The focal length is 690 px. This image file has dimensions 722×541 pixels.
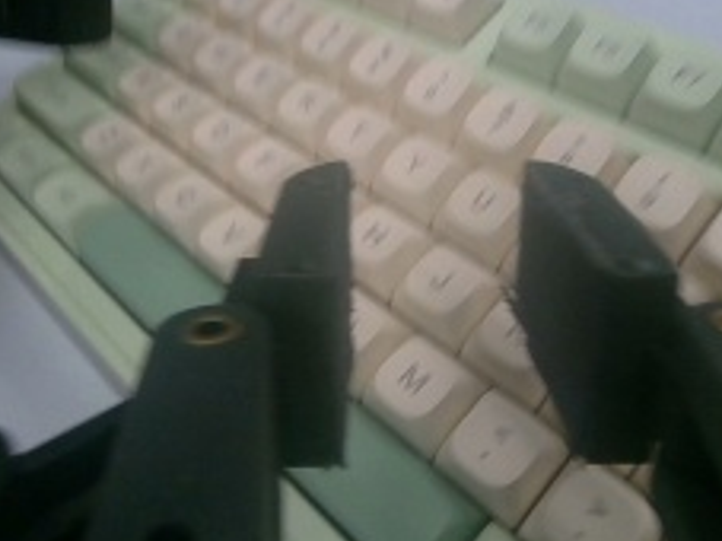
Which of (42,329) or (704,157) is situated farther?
(42,329)

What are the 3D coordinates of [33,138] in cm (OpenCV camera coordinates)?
(-9.3, -3.8, 19.7)

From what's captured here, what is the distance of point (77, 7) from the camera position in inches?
5.47

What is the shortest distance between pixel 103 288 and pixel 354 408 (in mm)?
75

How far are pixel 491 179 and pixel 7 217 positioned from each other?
0.132m

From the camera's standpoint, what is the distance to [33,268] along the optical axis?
0.590ft

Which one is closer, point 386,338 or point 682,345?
point 682,345

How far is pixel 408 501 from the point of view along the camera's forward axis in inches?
4.70

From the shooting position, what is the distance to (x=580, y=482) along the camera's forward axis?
11.2 centimetres

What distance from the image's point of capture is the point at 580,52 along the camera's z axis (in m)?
0.150

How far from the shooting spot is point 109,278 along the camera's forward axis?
0.165 m

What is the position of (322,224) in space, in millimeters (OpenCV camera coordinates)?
(-5, -6, 88)

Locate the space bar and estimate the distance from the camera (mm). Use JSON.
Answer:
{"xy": [144, 262], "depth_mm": 163}

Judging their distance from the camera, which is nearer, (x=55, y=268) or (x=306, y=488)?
(x=306, y=488)

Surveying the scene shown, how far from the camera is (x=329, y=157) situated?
6.49 inches

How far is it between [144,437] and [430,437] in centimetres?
7.1

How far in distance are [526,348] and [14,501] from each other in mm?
84

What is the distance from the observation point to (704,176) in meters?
0.136
